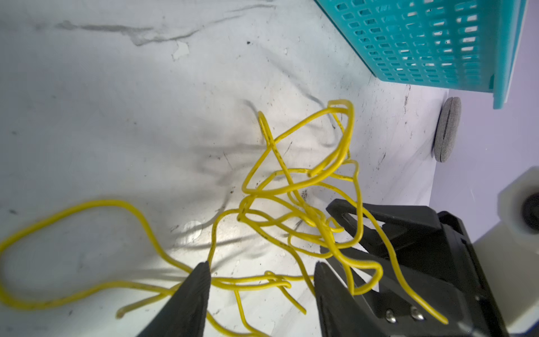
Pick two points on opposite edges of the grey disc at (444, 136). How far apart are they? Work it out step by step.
Physical size: about 15.6 cm
Edge pixels: (439, 161), (454, 97)
Apparent size = sqrt((454 - 439)^2 + (161 - 97)^2) = 66 px
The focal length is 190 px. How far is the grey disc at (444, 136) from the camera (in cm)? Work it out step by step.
Distance from the camera = focal length * physical size / apparent size = 190 * 15.6 / 66 = 44.9 cm
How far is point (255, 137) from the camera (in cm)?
13.2
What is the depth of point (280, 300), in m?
0.173
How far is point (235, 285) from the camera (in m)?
0.136
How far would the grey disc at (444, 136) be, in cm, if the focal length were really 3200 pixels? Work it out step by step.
Distance from the camera = focal length * physical size / apparent size = 3200 * 15.6 / 66 = 756.4 cm
